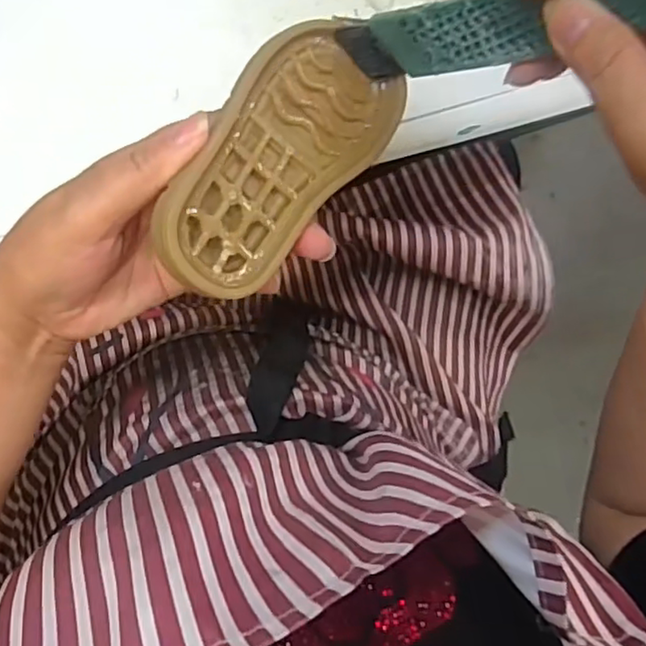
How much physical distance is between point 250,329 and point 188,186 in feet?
0.76

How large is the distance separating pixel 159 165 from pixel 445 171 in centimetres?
33.0

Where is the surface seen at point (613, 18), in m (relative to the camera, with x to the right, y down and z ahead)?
(0.094, -0.100, 0.205)

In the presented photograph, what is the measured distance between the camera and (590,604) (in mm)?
250

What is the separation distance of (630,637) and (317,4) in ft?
1.10

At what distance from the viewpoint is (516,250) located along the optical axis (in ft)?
1.52

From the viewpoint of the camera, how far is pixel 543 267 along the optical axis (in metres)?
0.47

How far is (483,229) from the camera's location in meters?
0.47

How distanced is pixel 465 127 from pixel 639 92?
184mm

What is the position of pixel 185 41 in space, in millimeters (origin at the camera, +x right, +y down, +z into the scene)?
(-76, -156, 326)

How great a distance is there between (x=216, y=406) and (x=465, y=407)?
228 millimetres

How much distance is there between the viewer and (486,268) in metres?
0.46

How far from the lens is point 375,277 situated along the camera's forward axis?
20.61 inches

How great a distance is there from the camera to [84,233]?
0.23 meters

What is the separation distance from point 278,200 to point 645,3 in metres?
0.14

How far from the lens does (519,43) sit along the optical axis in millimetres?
236

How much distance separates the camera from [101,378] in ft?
1.42

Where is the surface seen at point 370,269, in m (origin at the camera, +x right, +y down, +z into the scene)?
(0.038, -0.047, 0.526)
